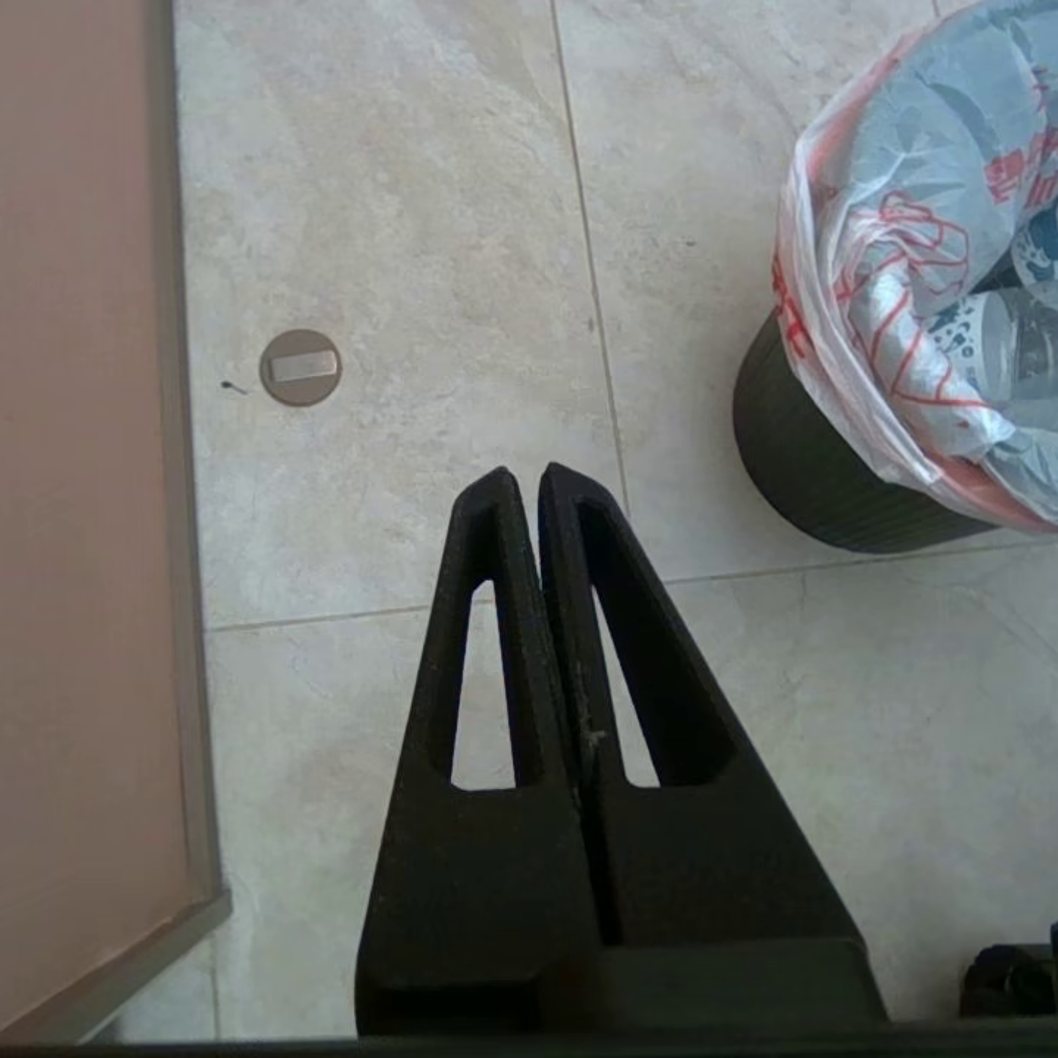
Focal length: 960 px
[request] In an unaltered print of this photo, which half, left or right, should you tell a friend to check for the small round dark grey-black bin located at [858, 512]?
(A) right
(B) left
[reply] A
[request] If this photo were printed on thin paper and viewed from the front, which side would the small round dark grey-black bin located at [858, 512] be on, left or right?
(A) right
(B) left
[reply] A
